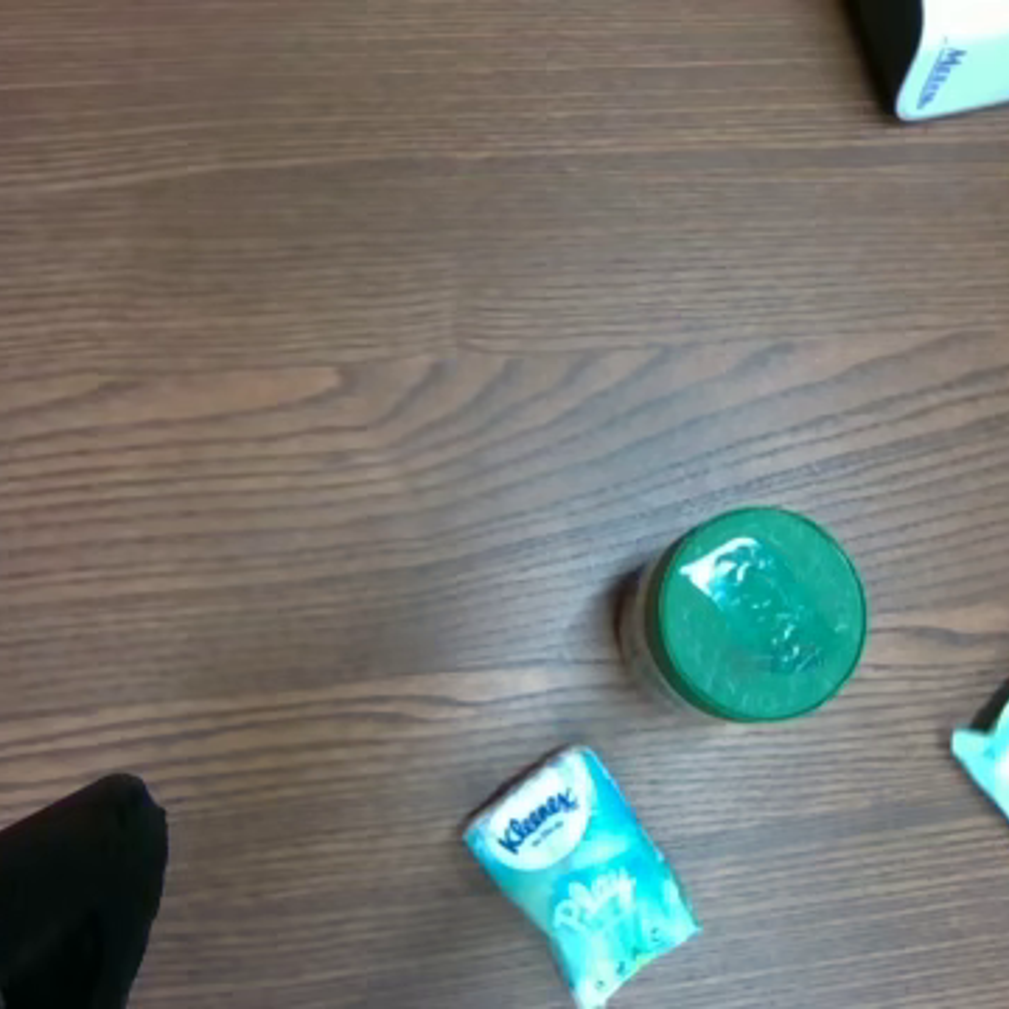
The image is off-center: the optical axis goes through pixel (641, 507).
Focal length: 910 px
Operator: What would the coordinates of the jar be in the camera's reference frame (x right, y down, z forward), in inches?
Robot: [1.2, 1.2, 10.6]
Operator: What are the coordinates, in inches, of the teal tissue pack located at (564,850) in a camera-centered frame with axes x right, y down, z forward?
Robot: [-1.0, 4.5, 11.9]
